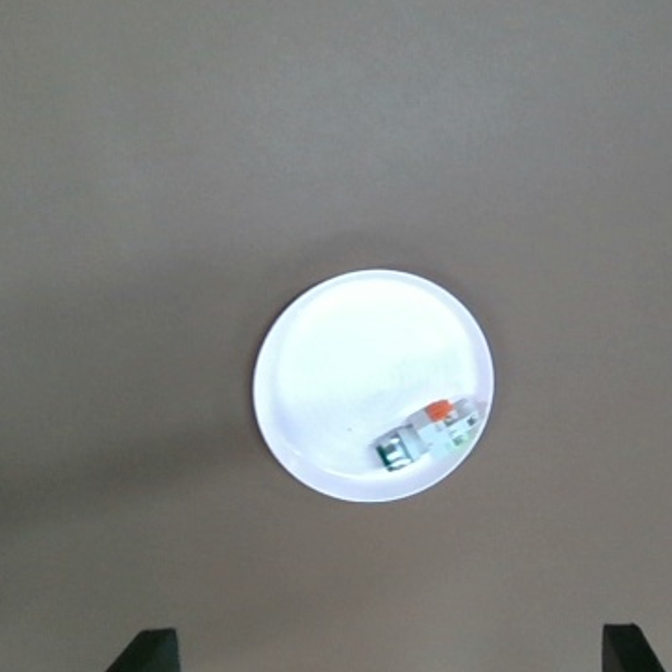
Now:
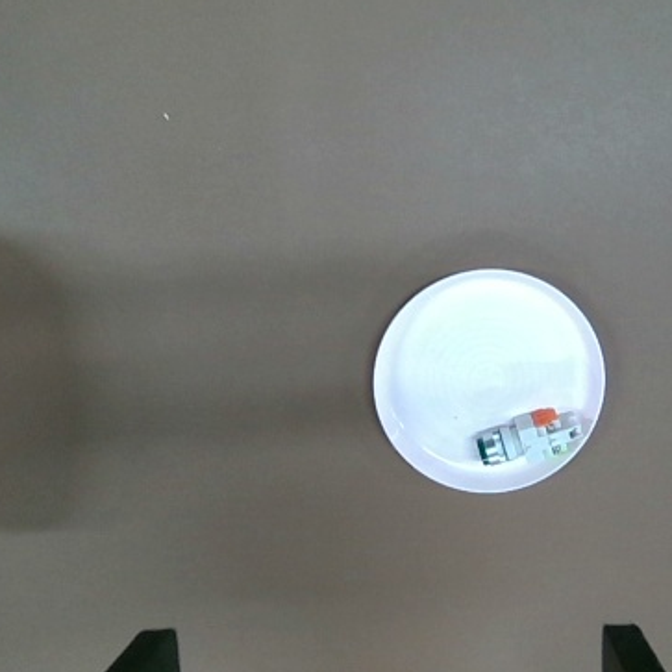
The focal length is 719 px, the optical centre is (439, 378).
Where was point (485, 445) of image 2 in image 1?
[386, 451]
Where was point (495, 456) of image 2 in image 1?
[398, 460]
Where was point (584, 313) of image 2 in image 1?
[457, 298]
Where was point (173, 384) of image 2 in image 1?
[30, 461]
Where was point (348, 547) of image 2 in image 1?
[266, 587]
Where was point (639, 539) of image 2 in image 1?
[554, 508]
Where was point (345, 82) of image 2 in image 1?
[157, 99]
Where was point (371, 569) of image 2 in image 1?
[294, 604]
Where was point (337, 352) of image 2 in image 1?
[210, 389]
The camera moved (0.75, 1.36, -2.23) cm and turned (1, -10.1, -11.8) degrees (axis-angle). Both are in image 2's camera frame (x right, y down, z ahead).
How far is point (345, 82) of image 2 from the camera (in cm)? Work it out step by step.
In image 1: (157, 99)
Lens distortion: small
Corrected for the turn = (157, 99) rotated by (-1, 10.1, 11.8) degrees = (353, 89)
Shift in x = 353 − 345 = 8 px, too small to triangulate
Depth by eye ≈ 53.2 cm
